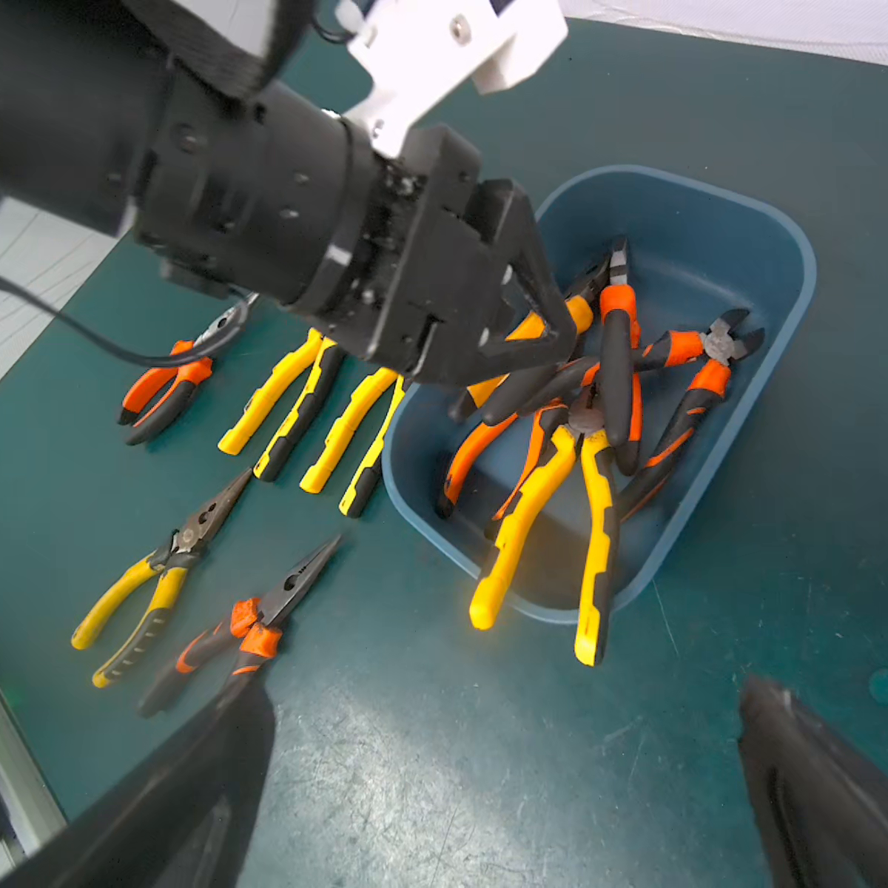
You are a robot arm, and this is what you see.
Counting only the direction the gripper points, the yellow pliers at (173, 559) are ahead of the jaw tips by 22.0cm.
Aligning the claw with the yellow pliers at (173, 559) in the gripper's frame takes 23.4cm left and 15.0cm down.
